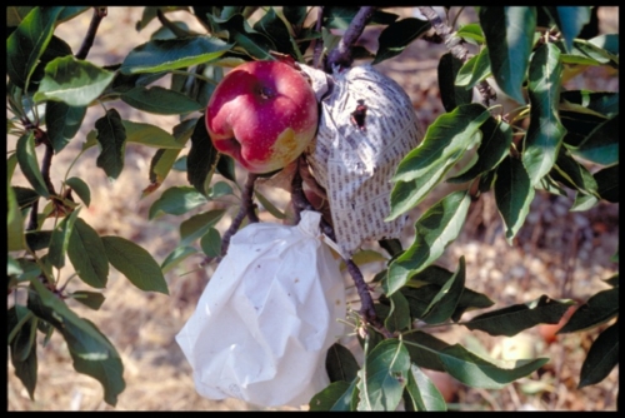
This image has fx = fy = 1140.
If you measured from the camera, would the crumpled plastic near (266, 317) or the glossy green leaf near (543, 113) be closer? The glossy green leaf.
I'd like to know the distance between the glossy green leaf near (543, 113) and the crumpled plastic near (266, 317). Around 249 millimetres.
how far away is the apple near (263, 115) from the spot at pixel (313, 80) Around 49 millimetres.
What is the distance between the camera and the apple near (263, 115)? Around 775 millimetres.
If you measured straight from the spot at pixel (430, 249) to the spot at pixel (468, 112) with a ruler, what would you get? Around 92 millimetres.
